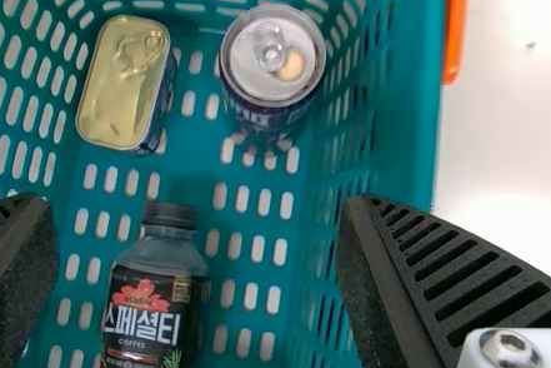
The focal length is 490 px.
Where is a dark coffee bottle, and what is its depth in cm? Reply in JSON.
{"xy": [146, 351], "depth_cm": 31.4}
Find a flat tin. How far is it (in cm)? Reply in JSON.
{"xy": [123, 86], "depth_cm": 36.5}
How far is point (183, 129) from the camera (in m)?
0.41
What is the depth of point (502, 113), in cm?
25.7
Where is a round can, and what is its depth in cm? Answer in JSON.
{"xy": [271, 63], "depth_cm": 25.4}
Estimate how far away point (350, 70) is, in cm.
30.7
